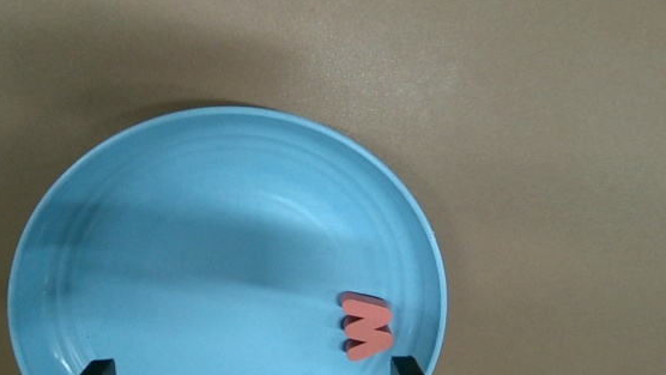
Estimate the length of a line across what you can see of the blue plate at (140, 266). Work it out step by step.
Physical span ~ 19.4 cm
Opposite edges: (7, 293), (446, 293)
Apparent span = 446 - 7 = 439 px
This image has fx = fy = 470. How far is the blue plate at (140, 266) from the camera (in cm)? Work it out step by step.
Distance from the camera = focal length * physical span / apparent span = 470 * 19.4 / 439 = 20.8 cm
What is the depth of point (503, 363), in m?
0.256
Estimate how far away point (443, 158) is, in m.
0.225
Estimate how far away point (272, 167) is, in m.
0.214
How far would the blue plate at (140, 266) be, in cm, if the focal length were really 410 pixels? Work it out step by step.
Distance from the camera = focal length * physical span / apparent span = 410 * 19.4 / 439 = 18.1 cm
